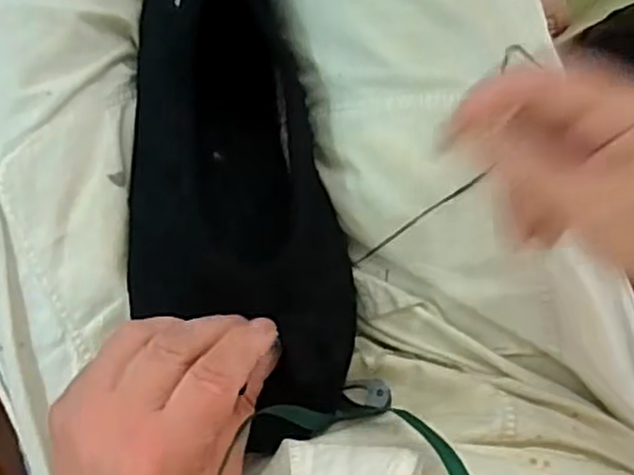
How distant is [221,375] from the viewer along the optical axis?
0.283m

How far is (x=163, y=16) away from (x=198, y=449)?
210 mm

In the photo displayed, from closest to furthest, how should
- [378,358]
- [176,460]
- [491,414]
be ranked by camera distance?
[176,460] < [491,414] < [378,358]

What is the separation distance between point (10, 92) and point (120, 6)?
76 millimetres

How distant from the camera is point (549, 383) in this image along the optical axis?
36.2cm

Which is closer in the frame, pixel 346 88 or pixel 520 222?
pixel 520 222

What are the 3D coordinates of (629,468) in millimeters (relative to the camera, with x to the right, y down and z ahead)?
(150, 111, 336)

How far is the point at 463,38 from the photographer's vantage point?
35.1cm

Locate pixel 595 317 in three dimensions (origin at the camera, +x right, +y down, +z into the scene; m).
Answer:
(0.149, 0.043, 0.373)

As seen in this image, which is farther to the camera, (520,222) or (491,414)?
(491,414)

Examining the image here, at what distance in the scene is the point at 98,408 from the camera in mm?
282

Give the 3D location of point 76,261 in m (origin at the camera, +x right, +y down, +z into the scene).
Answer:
(-0.117, 0.012, 0.351)

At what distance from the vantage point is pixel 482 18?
361 mm

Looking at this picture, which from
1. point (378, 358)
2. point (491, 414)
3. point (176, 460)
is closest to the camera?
point (176, 460)

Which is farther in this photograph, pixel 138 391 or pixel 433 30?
pixel 433 30

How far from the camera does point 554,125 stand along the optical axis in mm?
263

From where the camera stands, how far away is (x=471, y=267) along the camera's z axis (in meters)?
0.357

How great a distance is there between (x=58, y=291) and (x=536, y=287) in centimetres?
23.9

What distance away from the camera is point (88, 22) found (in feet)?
1.169

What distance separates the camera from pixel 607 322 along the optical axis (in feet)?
1.245

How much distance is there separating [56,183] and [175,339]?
4.26 inches

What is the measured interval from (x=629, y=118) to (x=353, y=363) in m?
0.189
